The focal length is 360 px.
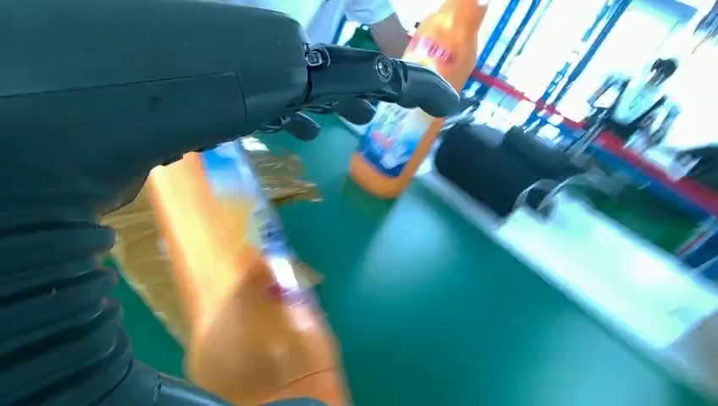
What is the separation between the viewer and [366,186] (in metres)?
0.504

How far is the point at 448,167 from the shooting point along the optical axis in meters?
0.678

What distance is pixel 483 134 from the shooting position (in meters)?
0.673
